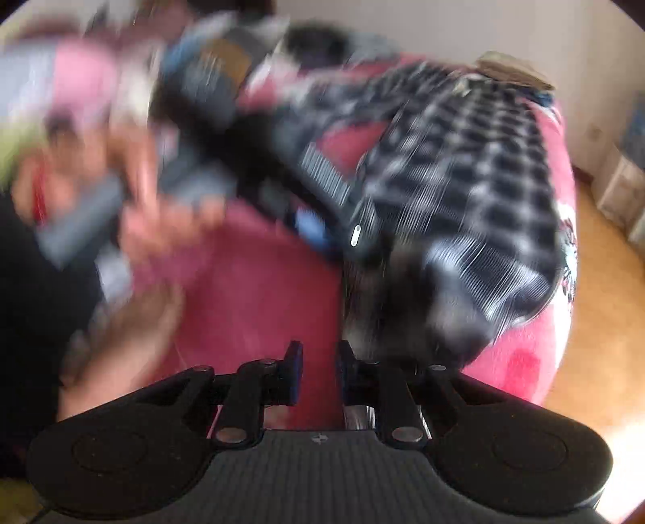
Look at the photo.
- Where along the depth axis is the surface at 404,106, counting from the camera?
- 43.0 cm
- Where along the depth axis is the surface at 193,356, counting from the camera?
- 21.3 cm
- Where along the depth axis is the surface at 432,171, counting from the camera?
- 32.3 cm
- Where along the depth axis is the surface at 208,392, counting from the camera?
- 8.0 cm
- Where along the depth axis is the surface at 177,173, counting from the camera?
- 15.8 cm
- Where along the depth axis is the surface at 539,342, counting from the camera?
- 20.7 cm
